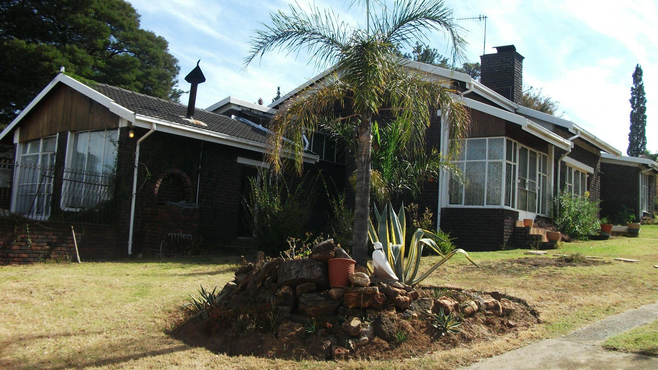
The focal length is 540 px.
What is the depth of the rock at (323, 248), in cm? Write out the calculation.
Edge pixels: (309, 255), (334, 255)
Physical size ≈ 29.1 cm
Apparent size = 334 - 309 = 25 px
Distance from the camera = focal length × physical size / apparent size = 540 × 29.1 / 25 = 628.6 cm
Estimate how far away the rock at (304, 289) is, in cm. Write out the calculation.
Edge pixels: (295, 292), (315, 285)
Physical size ≈ 25.0 cm
Apparent size = √((315 - 295)² + (292 - 285)²) = 21 px
Distance from the camera = focal length × physical size / apparent size = 540 × 25.0 / 21 = 642.9 cm
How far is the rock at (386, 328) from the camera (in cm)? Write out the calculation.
Edge pixels: (372, 322), (395, 338)
Physical size ≈ 29.7 cm
Apparent size = √((395 - 372)² + (338 - 322)²) = 28 px
Distance from the camera = focal length × physical size / apparent size = 540 × 29.7 / 28 = 572.8 cm
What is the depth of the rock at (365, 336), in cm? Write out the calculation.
Edge pixels: (369, 324), (360, 346)
Physical size ≈ 25.8 cm
Apparent size = √((369 - 360)² + (346 - 324)²) = 24 px
Distance from the camera = focal length × physical size / apparent size = 540 × 25.8 / 24 = 580.5 cm
